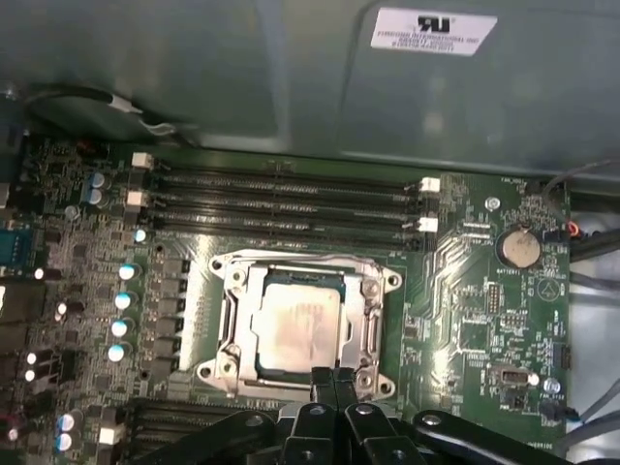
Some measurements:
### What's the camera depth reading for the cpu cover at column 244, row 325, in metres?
0.196 m.

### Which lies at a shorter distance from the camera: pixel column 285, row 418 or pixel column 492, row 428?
Pixel column 285, row 418.

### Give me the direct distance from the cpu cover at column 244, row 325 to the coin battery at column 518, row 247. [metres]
0.149 m.

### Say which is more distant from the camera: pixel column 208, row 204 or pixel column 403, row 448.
Pixel column 208, row 204.

